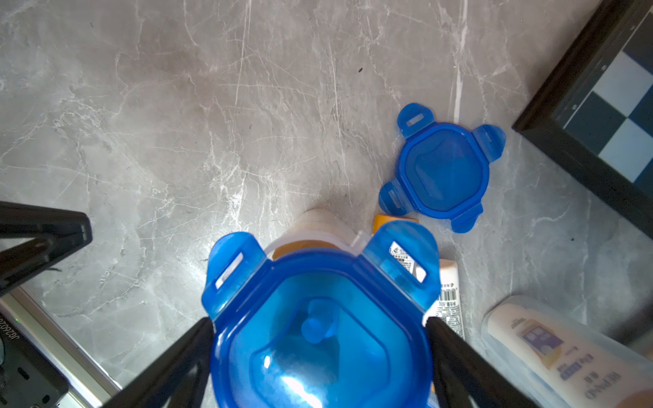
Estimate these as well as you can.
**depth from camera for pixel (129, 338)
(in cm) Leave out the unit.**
24.7

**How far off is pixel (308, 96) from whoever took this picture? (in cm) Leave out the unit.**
22.6

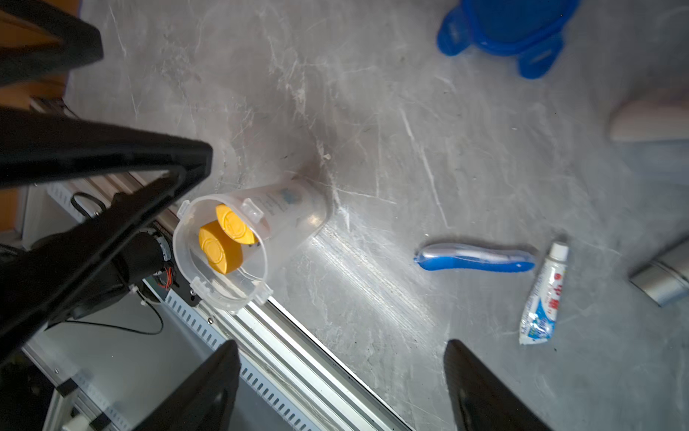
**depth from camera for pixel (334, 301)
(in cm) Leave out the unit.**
32.3

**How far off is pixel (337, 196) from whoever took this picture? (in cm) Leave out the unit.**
29.1

